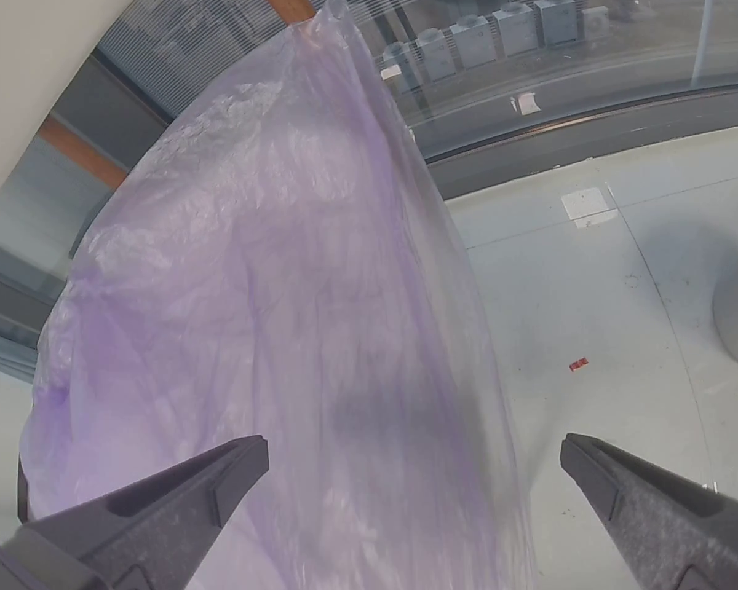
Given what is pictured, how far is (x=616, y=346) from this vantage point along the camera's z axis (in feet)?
1.38

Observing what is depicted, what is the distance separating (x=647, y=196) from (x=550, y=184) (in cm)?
20.5

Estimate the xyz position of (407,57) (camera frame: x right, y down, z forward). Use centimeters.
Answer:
(5.7, -40.0, 45.3)

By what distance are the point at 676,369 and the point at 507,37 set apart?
0.61m

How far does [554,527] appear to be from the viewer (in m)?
0.37

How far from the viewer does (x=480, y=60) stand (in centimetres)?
44.8

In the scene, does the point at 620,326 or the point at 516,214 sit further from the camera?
the point at 516,214

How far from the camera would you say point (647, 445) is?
344mm

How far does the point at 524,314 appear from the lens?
1.697 feet

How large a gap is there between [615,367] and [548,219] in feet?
1.01

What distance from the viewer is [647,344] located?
0.39 m

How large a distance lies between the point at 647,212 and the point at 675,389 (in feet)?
1.09

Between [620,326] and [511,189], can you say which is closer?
[620,326]

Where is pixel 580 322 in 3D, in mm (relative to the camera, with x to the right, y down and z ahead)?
(353, 50, 463)

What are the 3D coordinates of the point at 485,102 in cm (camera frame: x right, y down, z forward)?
(21.5, -36.6, 51.6)

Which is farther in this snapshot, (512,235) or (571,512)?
(512,235)

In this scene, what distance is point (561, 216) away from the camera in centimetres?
54.5

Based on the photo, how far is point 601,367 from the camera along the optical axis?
42.3 cm

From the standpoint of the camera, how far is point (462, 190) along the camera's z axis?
633 mm

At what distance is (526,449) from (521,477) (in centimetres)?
4.5

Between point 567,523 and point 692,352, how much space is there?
1.107 feet
